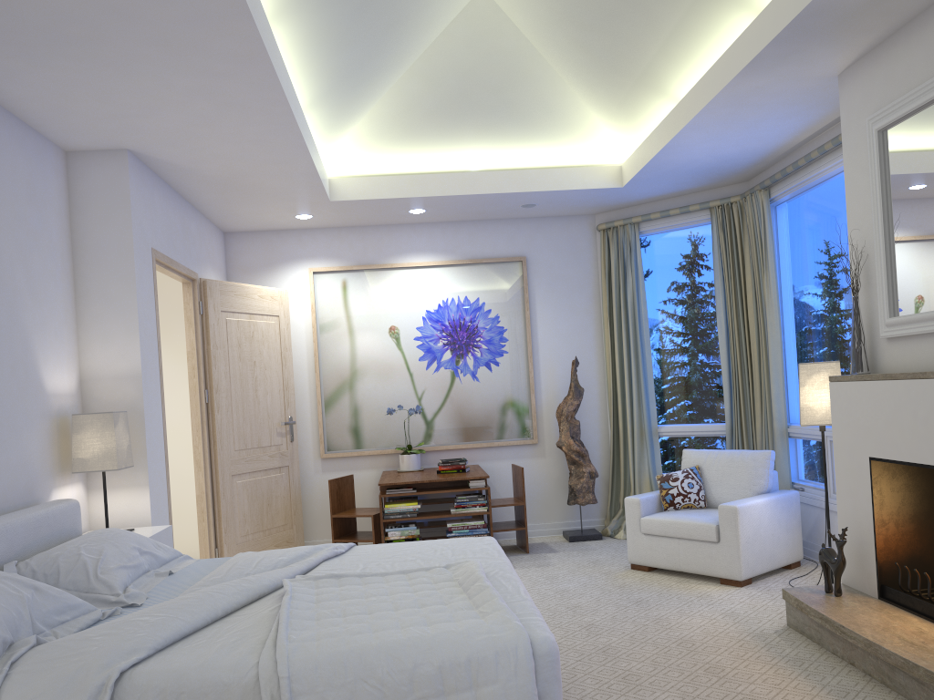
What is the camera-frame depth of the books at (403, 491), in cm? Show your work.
Edges: (386, 492), (416, 490)
Physical span parallel to the image plane ≈ 20.6 cm
Apparent span = sqrt((416 - 386)^2 + (492 - 490)^2) = 30 px
Focal length ≈ 810 px
Depth = focal length * physical span / apparent span = 810 * 20.6 / 30 = 556.2 cm
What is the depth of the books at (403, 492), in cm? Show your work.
Edges: (386, 492), (417, 490)
Physical span parallel to the image plane ≈ 20.8 cm
Apparent span = sqrt((417 - 386)^2 + (492 - 490)^2) = 31 px
Depth = focal length * physical span / apparent span = 810 * 20.8 / 31 = 543.5 cm
